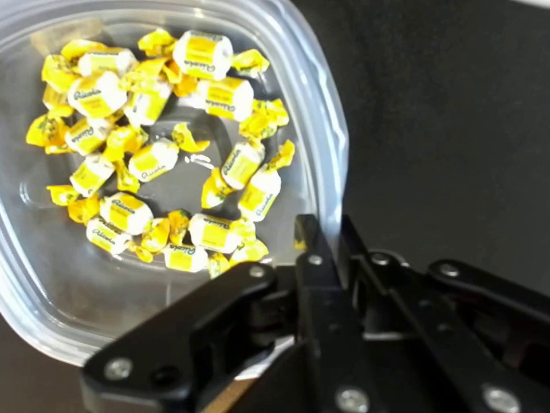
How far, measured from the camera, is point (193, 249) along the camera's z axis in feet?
0.689

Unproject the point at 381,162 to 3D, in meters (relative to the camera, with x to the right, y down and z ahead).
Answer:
(0.054, -0.022, 0.216)

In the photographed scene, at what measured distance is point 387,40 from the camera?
195 millimetres

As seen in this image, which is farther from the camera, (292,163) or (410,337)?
(292,163)

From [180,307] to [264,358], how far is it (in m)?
0.036

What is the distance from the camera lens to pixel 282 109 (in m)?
0.178

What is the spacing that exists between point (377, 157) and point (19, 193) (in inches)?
7.20

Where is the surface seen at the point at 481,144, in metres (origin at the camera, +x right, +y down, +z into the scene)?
(0.098, -0.030, 0.206)

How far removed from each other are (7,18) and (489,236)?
0.801 feet

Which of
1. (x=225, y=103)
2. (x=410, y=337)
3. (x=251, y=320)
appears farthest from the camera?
(x=225, y=103)

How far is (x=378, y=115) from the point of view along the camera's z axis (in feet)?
0.681

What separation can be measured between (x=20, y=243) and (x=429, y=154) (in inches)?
8.34

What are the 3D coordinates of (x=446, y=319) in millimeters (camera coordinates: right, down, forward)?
(38, 25, 95)

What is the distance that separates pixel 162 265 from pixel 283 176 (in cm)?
8.3

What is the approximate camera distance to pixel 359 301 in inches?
5.25

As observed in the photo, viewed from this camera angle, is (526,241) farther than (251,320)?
Yes

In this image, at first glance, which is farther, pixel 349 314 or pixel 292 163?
pixel 292 163

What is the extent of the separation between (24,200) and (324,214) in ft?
0.508

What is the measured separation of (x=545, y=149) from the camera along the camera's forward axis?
203 mm

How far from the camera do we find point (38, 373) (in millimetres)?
301

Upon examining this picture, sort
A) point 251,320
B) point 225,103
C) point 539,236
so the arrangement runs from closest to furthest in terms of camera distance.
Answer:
point 251,320
point 225,103
point 539,236

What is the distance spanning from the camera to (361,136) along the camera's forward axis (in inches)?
8.35

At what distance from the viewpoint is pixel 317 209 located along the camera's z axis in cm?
16.6
